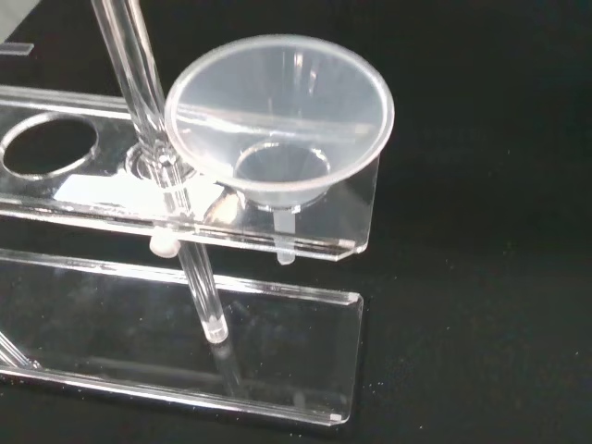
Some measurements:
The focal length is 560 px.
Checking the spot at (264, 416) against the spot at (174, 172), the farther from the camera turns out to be the spot at (264, 416).
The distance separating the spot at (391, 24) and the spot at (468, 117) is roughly 6.7 inches.
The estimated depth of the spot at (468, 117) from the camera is 21.1 inches.
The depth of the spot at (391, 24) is 25.2 inches.
